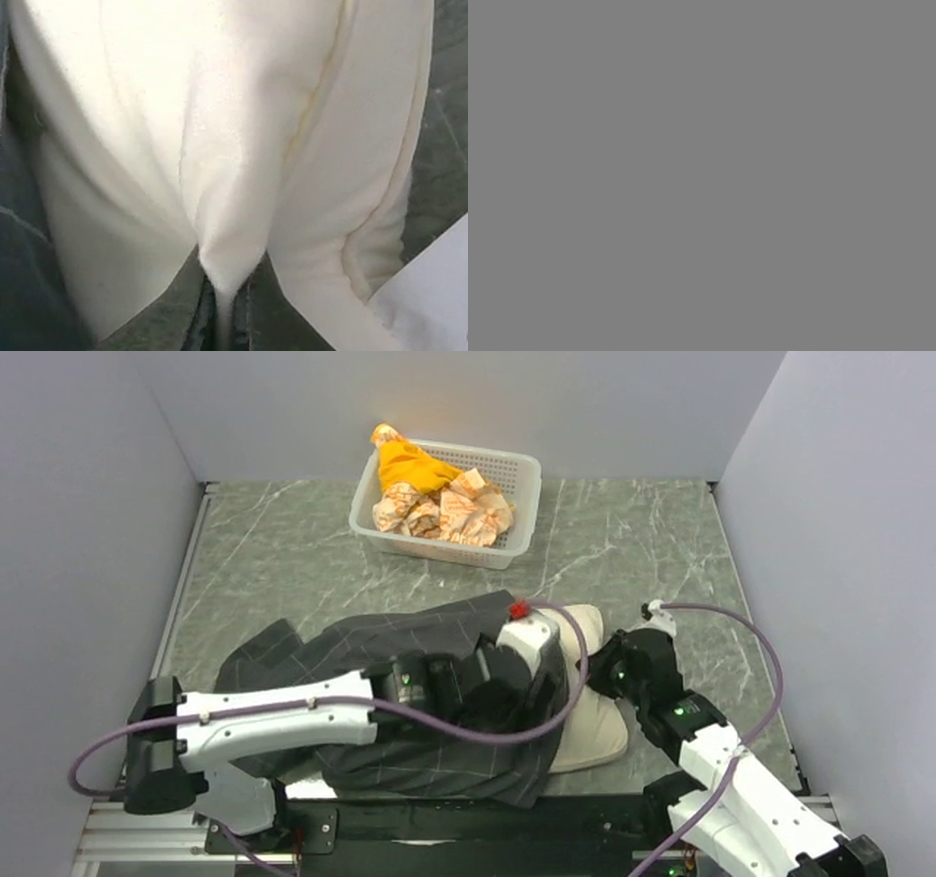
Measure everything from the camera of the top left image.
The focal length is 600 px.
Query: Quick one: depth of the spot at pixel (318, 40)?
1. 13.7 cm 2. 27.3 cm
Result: 1. 13.7 cm
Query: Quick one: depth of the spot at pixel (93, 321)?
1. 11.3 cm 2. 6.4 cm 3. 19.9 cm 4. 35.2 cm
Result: 3. 19.9 cm
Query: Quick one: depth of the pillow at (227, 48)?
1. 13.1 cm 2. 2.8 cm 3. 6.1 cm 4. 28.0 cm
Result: 1. 13.1 cm
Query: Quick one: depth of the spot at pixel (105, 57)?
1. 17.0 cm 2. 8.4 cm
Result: 1. 17.0 cm
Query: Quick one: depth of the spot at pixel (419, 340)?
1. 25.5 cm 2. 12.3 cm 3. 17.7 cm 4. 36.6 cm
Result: 3. 17.7 cm
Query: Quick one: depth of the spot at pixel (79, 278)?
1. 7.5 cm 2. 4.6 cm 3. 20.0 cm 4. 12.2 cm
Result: 3. 20.0 cm
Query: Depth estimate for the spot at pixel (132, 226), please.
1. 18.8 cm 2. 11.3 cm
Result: 1. 18.8 cm
